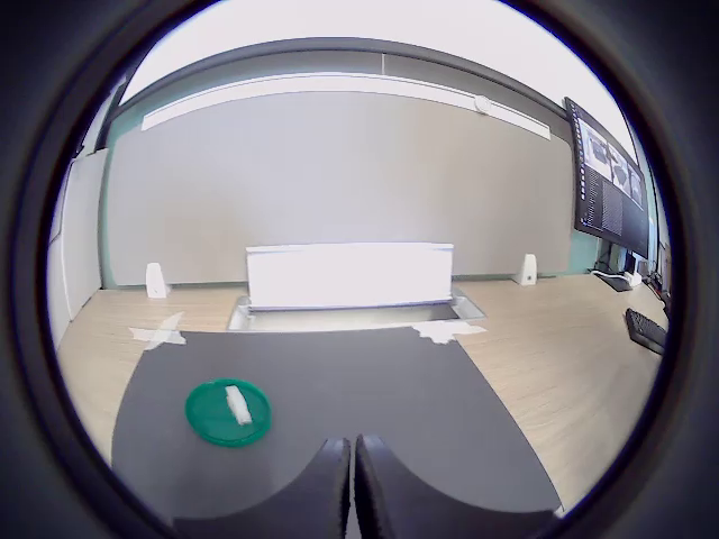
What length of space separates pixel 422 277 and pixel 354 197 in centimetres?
16.1

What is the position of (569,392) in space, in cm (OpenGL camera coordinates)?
(23.4, -13.0, -24.6)

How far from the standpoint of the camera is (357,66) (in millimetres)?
377

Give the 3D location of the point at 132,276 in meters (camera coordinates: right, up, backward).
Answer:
(-0.432, 0.003, -0.418)

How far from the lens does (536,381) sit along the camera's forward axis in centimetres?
27.9

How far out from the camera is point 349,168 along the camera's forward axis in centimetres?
42.8

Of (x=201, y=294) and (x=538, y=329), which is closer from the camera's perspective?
(x=538, y=329)

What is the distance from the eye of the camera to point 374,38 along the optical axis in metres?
0.343

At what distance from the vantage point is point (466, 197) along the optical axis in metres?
0.469

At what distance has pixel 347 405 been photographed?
0.259 meters

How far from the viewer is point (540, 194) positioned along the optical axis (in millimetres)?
486

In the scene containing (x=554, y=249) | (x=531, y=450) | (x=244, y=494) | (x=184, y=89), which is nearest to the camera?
(x=244, y=494)

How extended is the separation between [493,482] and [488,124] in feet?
1.659

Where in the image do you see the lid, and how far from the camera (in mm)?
[209, 417], 214 mm

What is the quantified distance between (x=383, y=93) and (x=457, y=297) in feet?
1.114

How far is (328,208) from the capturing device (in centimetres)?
44.4

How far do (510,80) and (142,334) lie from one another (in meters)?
0.750

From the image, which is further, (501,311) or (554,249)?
(554,249)
